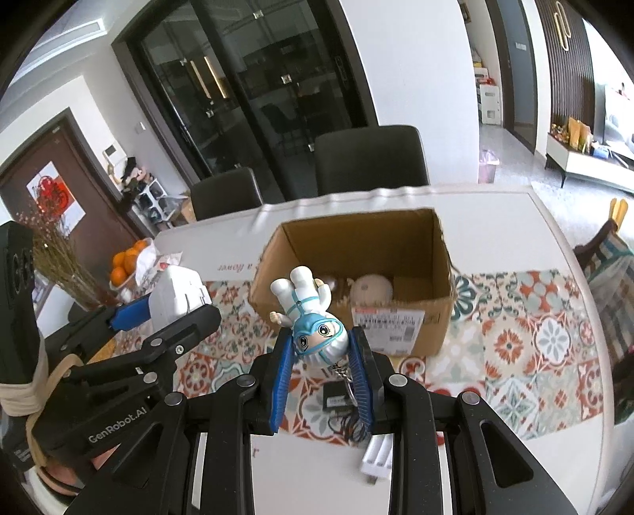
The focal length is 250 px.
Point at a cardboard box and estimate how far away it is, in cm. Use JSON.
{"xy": [401, 245], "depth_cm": 35.4}
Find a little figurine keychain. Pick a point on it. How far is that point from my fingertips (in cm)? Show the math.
Where the fingertips would meet: pixel (322, 340), depth: about 12.9 cm
Little figurine keychain: pixel (320, 336), depth: about 10.8 cm
Ahead = object depth - fingertip depth = 10.8 - 12.9 = -2.1 cm
Right of the fingertips: about -0.1 cm
Down from the fingertips: about -0.8 cm
Total distance = sqrt(ahead^2 + right^2 + down^2) = sqrt((-2.1)^2 + (-0.1)^2 + (-0.8)^2) = 2.2 cm
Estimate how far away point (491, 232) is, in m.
0.418
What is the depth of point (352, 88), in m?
1.085
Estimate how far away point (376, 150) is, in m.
0.704
